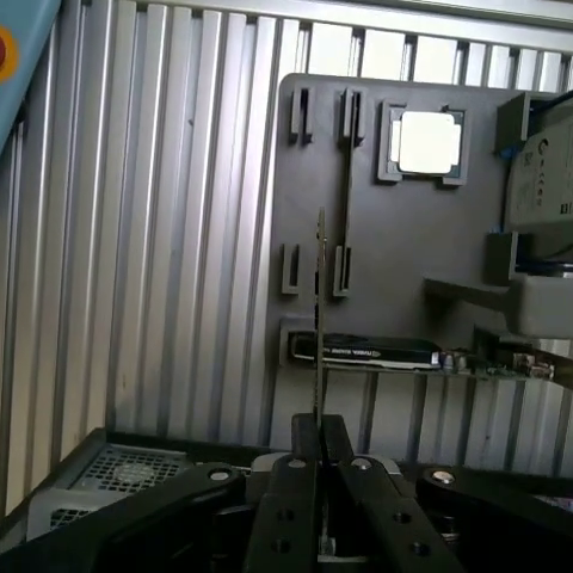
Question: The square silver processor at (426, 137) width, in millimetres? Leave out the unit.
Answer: 50

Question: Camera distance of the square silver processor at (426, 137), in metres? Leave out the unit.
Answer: 0.329

